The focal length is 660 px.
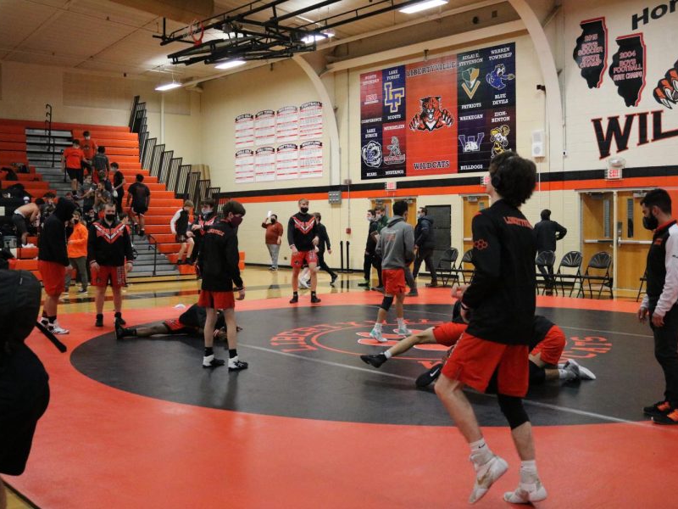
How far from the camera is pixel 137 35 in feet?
65.0

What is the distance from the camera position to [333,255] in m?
20.7

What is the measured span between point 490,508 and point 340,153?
17724 millimetres

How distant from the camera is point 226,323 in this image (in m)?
6.57

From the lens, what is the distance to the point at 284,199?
884 inches

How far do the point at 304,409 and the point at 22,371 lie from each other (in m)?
3.09

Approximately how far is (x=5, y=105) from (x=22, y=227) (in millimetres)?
10331

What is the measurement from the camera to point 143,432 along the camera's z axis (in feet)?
15.2

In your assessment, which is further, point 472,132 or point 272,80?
point 272,80

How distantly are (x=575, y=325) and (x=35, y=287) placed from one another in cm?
845

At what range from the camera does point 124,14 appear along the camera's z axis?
1775 cm

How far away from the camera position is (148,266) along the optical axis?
59.0 feet

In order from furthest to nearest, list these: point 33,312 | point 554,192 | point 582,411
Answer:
point 554,192
point 582,411
point 33,312

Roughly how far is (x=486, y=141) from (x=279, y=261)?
29.3 ft

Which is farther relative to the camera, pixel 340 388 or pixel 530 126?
pixel 530 126

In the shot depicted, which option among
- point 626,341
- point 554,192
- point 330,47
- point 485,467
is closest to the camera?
point 485,467

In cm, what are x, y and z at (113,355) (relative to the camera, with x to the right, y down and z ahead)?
(-255, 115, 741)

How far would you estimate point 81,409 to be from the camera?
17.2 ft

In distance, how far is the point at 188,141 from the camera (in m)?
26.1

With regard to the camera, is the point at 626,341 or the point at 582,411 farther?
the point at 626,341

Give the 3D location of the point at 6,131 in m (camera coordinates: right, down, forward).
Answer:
(-11.40, -4.23, 22.36)

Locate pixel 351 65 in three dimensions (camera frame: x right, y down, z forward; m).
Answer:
(0.37, -5.65, 19.69)

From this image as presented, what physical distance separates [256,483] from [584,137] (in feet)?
43.7
